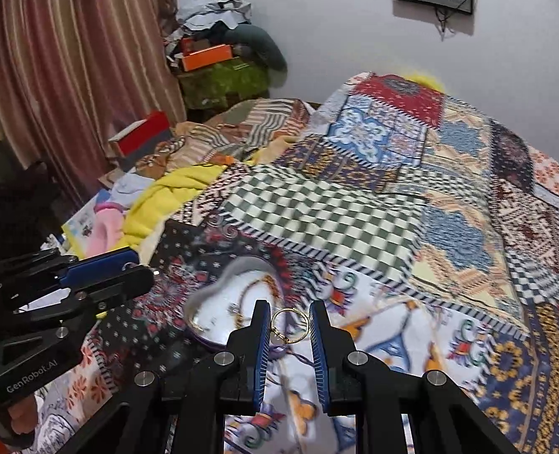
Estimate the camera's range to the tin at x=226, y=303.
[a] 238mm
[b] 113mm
a
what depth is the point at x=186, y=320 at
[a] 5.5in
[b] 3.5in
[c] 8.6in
c
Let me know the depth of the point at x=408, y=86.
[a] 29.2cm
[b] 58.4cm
b
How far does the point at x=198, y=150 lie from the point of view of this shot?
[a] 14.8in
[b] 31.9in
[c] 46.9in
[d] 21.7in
b
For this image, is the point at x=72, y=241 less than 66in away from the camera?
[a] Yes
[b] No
a
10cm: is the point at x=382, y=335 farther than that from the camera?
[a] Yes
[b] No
a
